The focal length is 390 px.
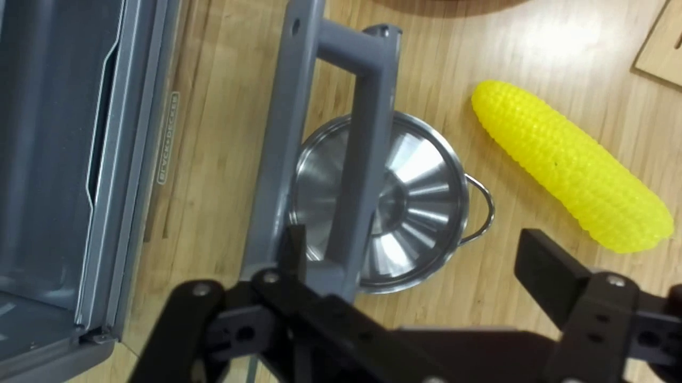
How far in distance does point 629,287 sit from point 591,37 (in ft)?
0.813

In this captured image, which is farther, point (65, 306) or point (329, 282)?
point (65, 306)

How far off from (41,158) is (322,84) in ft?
0.744

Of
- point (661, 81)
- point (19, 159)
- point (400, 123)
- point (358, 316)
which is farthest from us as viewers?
point (19, 159)

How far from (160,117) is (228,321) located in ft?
0.693

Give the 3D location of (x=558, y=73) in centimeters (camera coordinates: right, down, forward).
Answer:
(16.3, -9.0, 29.2)

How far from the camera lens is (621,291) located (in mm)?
109

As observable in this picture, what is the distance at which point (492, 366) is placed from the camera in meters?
0.084

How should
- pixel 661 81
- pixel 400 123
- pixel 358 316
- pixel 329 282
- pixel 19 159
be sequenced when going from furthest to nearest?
pixel 19 159
pixel 661 81
pixel 400 123
pixel 329 282
pixel 358 316

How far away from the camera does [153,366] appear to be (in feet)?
0.266

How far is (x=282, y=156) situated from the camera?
0.569 feet

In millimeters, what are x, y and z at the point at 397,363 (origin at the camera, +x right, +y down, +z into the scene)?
(11, 32, 74)

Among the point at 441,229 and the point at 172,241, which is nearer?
the point at 441,229

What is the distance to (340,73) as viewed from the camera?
1.062 feet

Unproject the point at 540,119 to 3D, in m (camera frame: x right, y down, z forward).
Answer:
(0.134, -0.050, 0.262)

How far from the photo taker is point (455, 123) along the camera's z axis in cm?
30.6

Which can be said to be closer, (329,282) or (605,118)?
(329,282)

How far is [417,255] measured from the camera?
9.98 inches

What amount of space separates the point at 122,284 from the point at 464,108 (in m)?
0.286

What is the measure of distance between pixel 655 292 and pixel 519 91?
0.572 ft

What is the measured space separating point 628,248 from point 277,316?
0.832ft

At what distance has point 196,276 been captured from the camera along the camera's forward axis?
0.346 metres

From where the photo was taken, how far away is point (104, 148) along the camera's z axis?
0.854 ft
